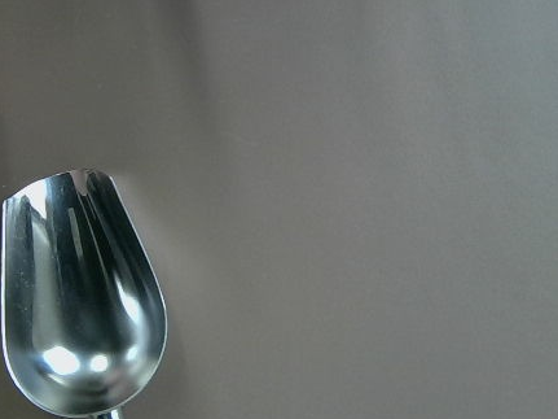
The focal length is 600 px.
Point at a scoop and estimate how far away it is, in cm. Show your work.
Pixel: (83, 310)
Opposite edges: (3, 343), (163, 343)
Span in the image = 163 - 3 = 160 px
Actual span: about 9.4 cm
Depth = focal length * actual span / span in the image = 600 * 9.4 / 160 = 35.2 cm
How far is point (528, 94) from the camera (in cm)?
38.3
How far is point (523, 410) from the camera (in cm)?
38.3
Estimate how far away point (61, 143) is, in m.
0.388
